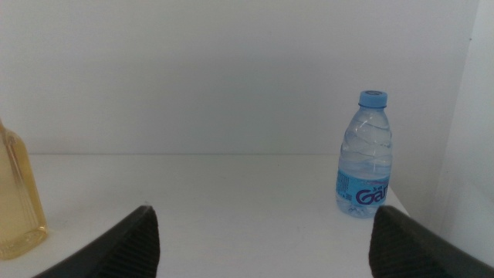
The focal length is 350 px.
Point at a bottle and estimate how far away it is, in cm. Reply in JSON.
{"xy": [366, 157], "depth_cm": 43.7}
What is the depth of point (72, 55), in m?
0.598
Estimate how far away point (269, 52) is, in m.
0.589
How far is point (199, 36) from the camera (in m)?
0.581
